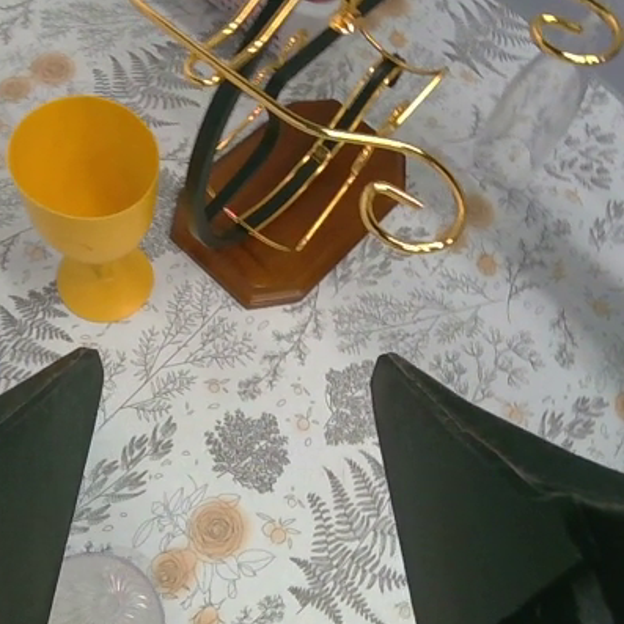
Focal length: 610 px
end effector lateral offset to the yellow goblet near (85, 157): 9.6 centimeters to the left.
end effector to the yellow goblet axial: 22.9 centimeters.
